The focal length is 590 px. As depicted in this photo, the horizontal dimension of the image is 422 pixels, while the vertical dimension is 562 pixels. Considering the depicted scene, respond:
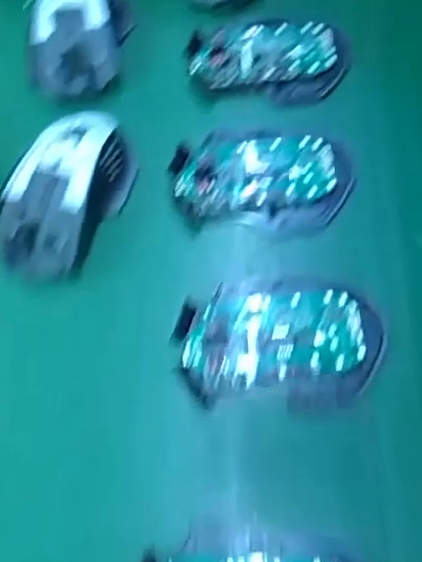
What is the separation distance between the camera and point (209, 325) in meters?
0.35

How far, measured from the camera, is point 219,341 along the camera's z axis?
35.1 cm

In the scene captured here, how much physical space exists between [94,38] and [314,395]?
10.78 inches

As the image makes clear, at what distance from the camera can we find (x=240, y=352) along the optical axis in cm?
34.8

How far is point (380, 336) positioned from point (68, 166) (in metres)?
0.21

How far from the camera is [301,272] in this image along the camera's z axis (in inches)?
14.25

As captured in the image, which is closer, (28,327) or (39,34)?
(39,34)

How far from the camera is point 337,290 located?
356mm

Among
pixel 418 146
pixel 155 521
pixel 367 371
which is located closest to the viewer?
pixel 367 371

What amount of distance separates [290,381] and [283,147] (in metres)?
0.15

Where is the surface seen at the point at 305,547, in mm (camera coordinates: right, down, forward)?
(47, 127, 326)

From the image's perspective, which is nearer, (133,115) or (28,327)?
(133,115)

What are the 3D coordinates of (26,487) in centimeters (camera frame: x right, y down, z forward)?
(-12.9, 13.9, 45.9)

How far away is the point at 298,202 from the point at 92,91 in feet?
0.54

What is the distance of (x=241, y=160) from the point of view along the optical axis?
0.38 m

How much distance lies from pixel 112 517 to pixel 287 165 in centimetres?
27.3

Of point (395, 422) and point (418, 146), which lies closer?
point (395, 422)

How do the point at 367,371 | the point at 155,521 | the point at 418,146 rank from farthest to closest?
the point at 155,521 → the point at 418,146 → the point at 367,371

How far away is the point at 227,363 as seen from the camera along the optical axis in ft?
1.14

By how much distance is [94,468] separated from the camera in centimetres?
47.4

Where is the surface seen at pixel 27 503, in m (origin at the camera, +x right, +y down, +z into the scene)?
(-0.126, 0.147, 0.454)

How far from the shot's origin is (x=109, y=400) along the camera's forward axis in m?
0.49

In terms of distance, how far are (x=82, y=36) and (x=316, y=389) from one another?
27.6 centimetres
